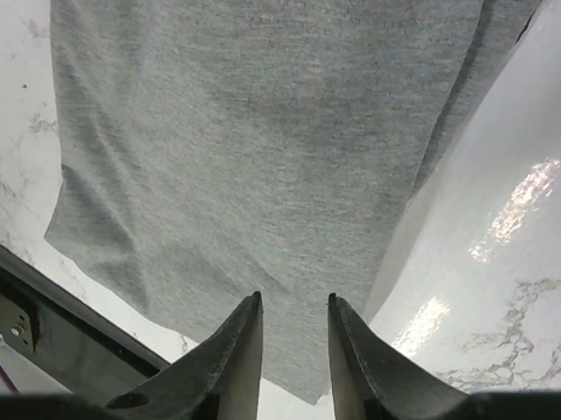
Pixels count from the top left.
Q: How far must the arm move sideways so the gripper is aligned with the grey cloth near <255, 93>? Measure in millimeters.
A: left by 12 mm
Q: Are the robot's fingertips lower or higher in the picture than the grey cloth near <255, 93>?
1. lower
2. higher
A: 1. lower
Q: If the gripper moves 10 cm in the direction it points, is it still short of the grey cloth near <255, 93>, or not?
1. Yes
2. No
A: 2. No
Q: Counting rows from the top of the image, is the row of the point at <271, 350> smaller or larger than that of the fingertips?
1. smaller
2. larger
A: 2. larger
